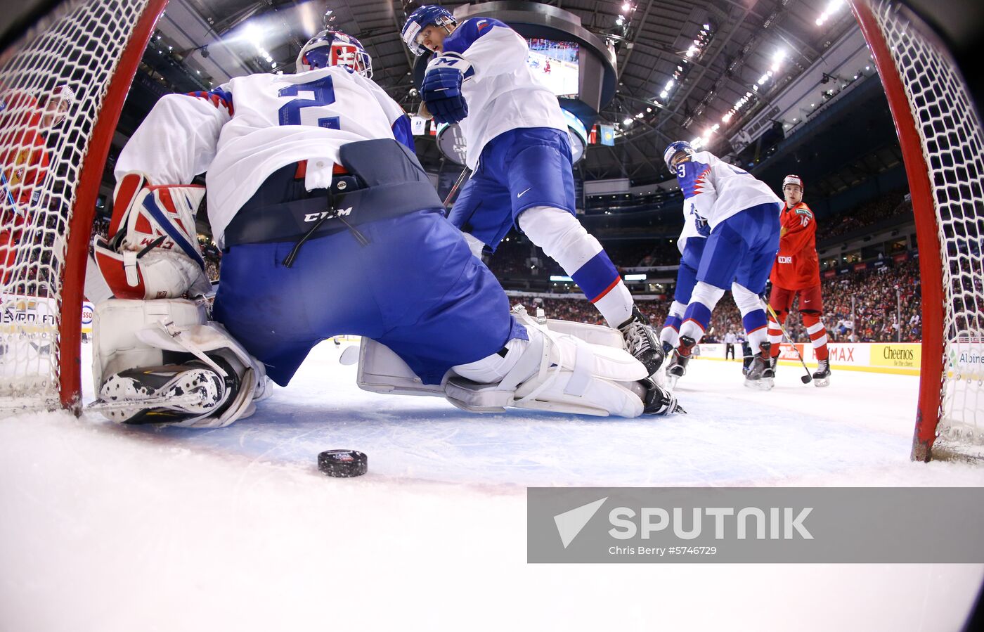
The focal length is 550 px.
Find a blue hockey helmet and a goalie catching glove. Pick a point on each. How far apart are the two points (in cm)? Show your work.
Blue hockey helmet: pixel (334, 53), depth ≈ 180.3 cm
Goalie catching glove: pixel (152, 241), depth ≈ 136.0 cm
Offset across the image ≈ 75.2 cm
Depth offset = 180.3 - 136.0 = 44.3 cm
Distance = sqrt(offset across the image^2 + depth offset^2) = sqrt(75.2^2 + 44.3^2) = 87.3 cm
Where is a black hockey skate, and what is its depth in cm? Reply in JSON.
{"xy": [167, 393], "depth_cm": 125.7}
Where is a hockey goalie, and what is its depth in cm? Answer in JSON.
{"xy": [318, 263], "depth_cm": 140.0}
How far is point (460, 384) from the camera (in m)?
1.784
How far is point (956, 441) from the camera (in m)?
1.188
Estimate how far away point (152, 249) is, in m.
1.373
